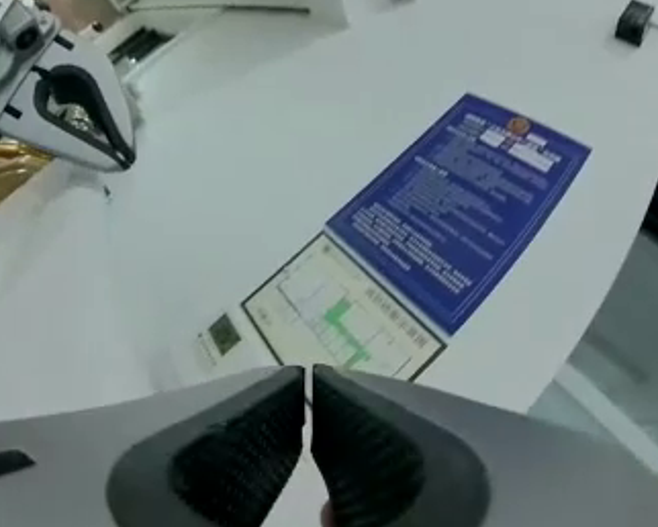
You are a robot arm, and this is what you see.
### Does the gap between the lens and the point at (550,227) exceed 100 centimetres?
no

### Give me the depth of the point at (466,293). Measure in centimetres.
45.4

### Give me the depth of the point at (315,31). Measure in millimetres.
1006

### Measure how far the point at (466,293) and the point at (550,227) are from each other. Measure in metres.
0.183

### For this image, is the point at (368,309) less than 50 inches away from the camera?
yes

